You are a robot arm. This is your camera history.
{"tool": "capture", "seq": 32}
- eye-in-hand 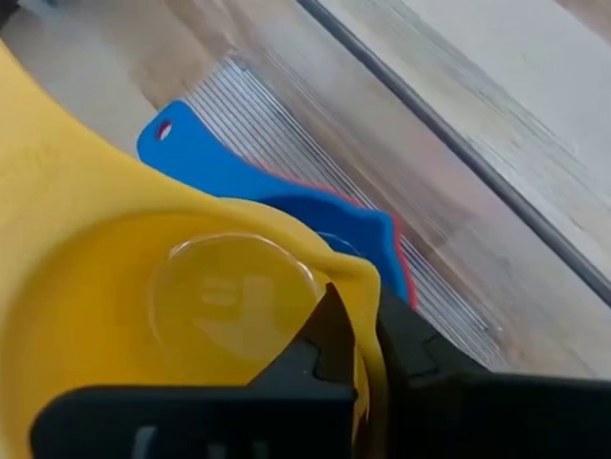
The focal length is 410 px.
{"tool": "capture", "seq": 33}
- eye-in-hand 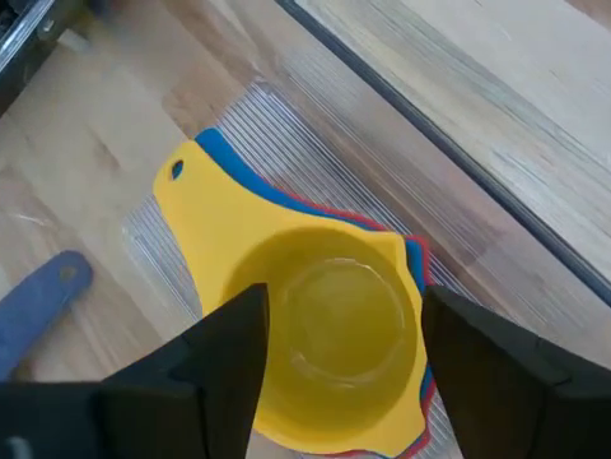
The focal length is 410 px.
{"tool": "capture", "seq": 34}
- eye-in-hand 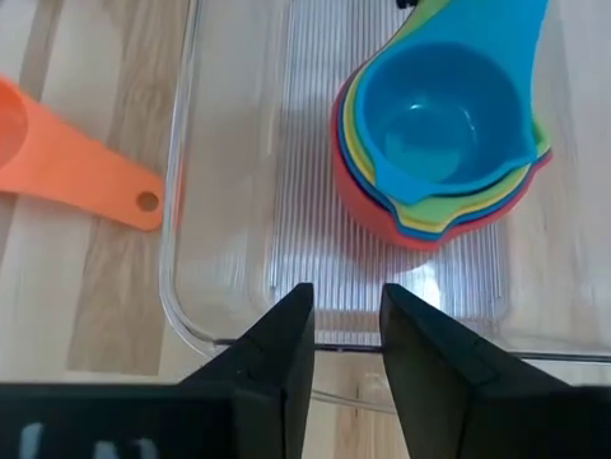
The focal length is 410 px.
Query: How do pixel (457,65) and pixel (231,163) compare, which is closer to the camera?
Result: pixel (457,65)
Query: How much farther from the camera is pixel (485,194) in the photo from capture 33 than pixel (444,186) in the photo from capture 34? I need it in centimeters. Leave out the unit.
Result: 3.8
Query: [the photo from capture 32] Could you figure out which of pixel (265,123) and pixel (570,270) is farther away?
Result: pixel (265,123)
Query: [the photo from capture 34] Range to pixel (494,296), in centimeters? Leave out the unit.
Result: 21.5
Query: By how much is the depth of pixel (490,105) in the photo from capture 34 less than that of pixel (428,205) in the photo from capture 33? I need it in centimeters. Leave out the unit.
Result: 3.3
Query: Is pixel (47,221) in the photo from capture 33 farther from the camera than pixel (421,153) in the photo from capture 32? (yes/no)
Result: yes
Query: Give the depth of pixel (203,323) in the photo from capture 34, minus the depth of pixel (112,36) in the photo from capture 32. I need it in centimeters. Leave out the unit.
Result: -3.6
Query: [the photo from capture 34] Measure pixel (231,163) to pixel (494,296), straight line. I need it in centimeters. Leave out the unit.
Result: 16.0
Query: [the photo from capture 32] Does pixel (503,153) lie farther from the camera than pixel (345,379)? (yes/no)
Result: yes
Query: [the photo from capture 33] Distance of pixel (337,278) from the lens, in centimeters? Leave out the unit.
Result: 17.2
